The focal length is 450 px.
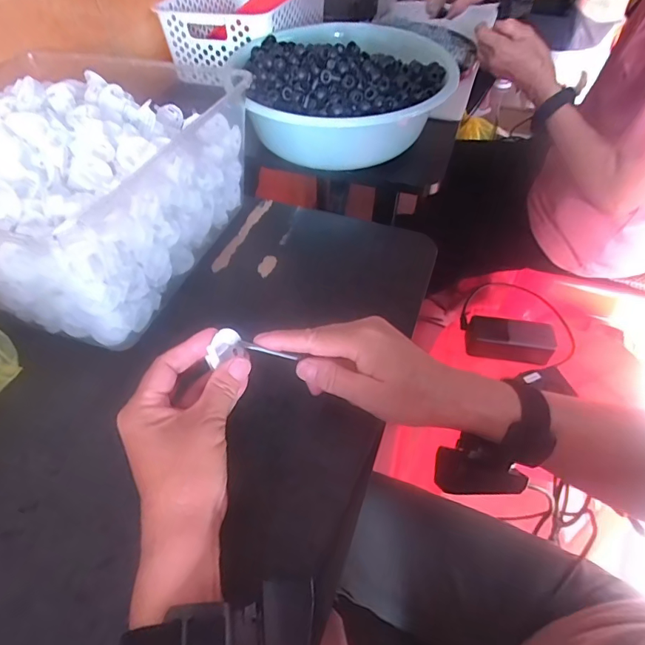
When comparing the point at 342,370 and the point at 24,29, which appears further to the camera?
the point at 24,29

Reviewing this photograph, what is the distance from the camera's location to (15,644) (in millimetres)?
262

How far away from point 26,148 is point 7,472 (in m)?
0.28

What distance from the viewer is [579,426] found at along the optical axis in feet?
1.09

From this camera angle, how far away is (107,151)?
41.8cm

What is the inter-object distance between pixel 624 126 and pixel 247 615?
2.546ft

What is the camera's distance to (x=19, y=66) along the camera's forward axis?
0.51 metres

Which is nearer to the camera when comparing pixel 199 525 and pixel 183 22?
pixel 199 525

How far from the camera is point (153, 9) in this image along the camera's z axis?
0.69m

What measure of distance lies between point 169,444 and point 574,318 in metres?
0.91

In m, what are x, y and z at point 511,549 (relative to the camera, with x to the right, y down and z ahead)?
(0.181, 0.218, 0.441)

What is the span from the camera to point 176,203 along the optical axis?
41.5cm

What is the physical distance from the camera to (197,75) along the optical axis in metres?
0.73

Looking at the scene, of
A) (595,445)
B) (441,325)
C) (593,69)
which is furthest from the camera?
(593,69)

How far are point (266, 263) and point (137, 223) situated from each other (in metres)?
0.16

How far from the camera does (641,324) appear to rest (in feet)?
3.86

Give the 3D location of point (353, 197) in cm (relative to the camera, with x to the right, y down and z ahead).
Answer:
(5.2, -21.1, 76.2)

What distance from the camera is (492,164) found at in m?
0.90

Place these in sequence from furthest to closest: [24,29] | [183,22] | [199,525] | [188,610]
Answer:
[183,22], [24,29], [199,525], [188,610]

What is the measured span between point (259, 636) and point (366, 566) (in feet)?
0.73

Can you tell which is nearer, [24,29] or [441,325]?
[24,29]

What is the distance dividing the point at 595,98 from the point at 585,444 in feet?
1.92

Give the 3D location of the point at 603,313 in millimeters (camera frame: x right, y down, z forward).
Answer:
(557, -18, 914)
